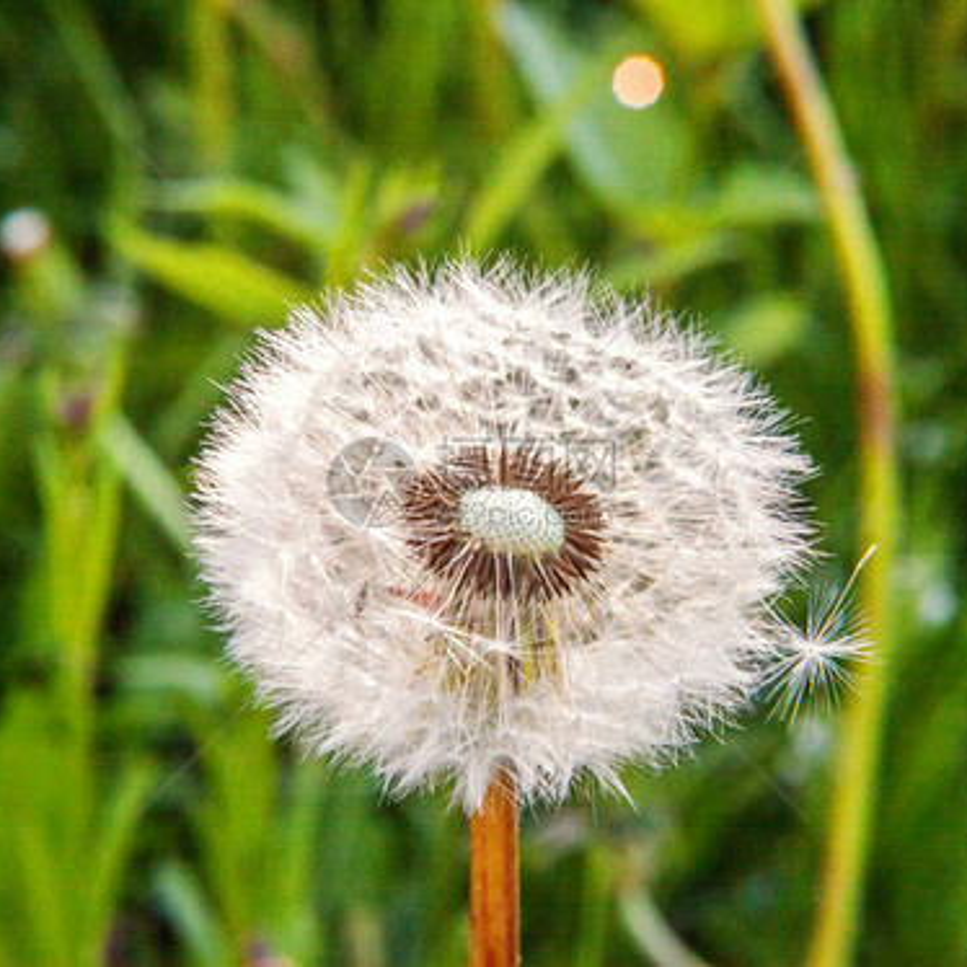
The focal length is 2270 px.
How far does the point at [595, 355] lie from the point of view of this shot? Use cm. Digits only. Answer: 18.4
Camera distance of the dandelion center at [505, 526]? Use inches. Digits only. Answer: 6.0
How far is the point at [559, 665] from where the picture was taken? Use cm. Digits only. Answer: 16.0
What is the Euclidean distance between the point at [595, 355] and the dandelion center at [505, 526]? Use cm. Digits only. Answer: 3.5
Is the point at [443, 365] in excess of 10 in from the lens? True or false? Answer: False
